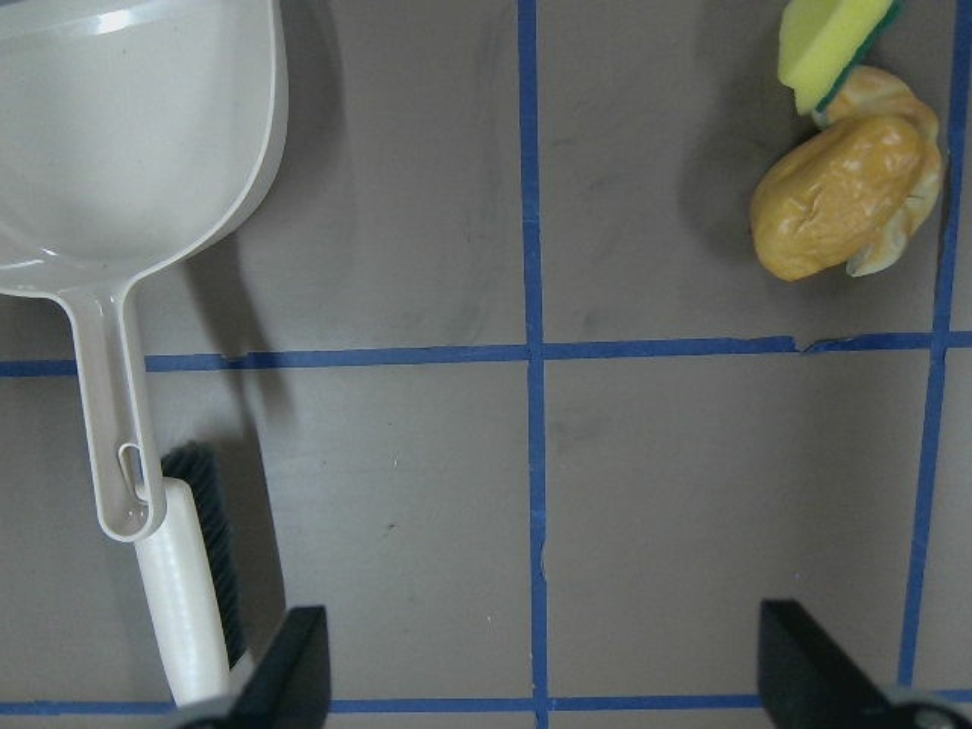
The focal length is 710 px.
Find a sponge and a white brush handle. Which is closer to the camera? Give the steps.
Sponge: pixel (825, 34), depth ≈ 33.7 cm
White brush handle: pixel (173, 562), depth ≈ 39.1 cm
Depths: 33.7 < 39.1
Closer to the camera: sponge
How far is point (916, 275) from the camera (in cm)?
40.8
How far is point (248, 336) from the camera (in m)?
0.426
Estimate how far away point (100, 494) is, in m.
0.352
